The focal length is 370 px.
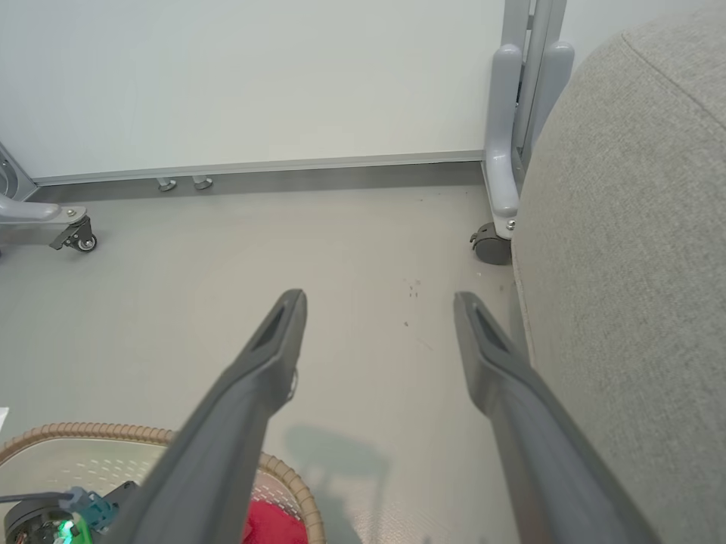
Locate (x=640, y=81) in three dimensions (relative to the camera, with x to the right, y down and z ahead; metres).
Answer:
(0.165, -0.113, 0.214)

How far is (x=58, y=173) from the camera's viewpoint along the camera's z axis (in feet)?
2.486

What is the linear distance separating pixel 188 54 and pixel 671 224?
64.9cm

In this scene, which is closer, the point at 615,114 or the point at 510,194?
the point at 615,114

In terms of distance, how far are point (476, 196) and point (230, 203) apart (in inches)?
18.89

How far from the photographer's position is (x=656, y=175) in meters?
0.177

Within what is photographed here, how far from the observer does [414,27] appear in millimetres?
504

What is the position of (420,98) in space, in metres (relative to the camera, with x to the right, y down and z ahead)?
(0.090, -0.269, 0.573)

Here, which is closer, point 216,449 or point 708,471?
point 216,449

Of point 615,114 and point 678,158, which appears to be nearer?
point 678,158

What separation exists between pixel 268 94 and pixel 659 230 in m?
0.582

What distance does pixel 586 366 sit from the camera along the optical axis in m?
0.205

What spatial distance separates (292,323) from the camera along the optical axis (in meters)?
0.096

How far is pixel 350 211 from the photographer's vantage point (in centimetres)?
68.2

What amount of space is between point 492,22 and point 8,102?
2.739 ft

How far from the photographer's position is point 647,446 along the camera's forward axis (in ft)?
0.484

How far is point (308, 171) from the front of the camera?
0.793 metres
